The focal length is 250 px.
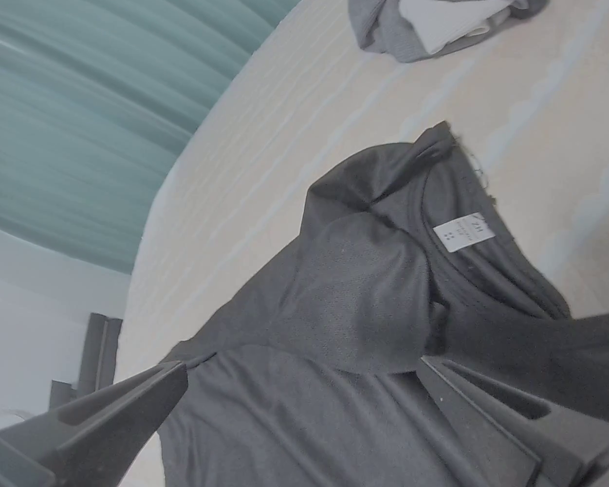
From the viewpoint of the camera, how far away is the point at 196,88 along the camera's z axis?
1.185 metres

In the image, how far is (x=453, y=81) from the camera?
18.2cm

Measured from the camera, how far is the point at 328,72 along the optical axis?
1.128ft

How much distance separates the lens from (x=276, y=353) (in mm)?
224

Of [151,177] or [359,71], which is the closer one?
[359,71]

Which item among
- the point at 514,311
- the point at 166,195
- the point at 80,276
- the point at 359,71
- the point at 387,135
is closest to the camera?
the point at 514,311

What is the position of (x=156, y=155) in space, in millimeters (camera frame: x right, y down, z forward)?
(-940, -558, 1411)

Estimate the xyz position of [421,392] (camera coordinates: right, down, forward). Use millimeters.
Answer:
(71, 89, 131)

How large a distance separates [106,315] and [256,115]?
91.61 inches

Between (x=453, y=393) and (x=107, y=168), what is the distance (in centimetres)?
194.2

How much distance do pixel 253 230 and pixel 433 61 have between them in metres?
0.290

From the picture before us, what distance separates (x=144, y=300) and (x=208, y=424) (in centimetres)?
56.5

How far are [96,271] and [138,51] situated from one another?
1.967 m

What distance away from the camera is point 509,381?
0.322 ft

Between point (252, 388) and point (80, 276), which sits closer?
point (252, 388)

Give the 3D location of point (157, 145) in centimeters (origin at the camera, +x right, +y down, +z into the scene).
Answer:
(-91.0, -60.9, 135.9)

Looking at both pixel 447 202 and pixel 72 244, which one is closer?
pixel 447 202

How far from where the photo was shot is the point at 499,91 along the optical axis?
0.489ft

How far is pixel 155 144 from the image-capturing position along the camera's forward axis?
4.433ft

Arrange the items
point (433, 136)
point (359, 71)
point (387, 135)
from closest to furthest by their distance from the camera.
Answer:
point (433, 136) < point (387, 135) < point (359, 71)

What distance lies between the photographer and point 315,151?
29.3 cm

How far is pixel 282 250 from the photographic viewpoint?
0.877ft

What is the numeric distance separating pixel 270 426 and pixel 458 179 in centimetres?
25.1
